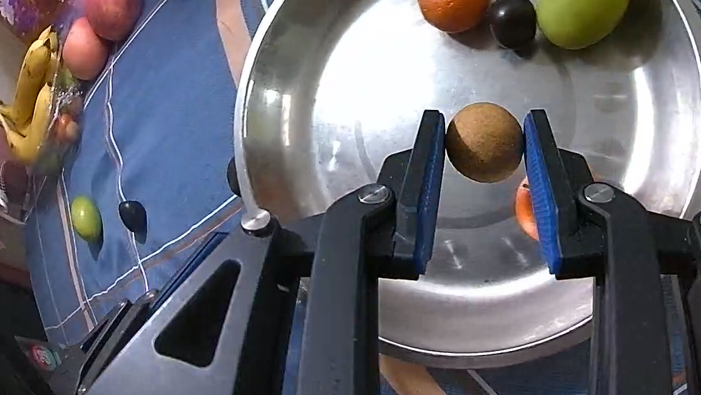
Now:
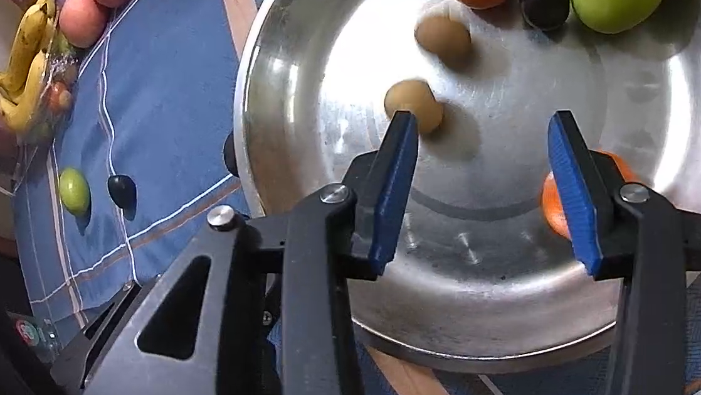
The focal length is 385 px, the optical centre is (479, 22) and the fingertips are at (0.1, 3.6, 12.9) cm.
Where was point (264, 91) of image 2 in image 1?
[261, 118]
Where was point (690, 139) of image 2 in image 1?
[656, 146]
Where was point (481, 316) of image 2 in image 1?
[467, 316]
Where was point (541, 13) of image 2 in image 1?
[509, 34]
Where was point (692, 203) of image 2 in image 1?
[660, 206]
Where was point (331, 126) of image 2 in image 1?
[324, 147]
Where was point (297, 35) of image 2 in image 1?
[288, 65]
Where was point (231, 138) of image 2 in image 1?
[233, 162]
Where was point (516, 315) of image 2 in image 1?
[500, 315]
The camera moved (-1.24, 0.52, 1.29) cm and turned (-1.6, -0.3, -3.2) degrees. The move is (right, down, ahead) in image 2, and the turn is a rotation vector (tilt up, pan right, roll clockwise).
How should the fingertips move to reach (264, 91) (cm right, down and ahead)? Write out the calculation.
Same point in image 1: (261, 118)
Lens distortion: too large to triangulate
Depth: about 16.9 cm
Right of the camera: about -10.8 cm
Down from the camera: about 3.5 cm
From the fingertips = (right, down, depth) - fingertips = (-10.8, 3.5, 16.9) - (0.1, 3.6, 12.9) = (-10.9, -0.1, 4.0) cm
Between the fingers? no
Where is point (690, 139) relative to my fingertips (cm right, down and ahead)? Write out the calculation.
Same point in image 1: (656, 146)
Lens distortion: too large to triangulate
Depth: about 13.8 cm
Right of the camera: about 8.8 cm
Down from the camera: about 4.9 cm
From the fingertips = (right, down, depth) - fingertips = (8.8, 4.9, 13.8) - (0.1, 3.6, 12.9) = (8.7, 1.3, 0.9) cm
Between the fingers? no
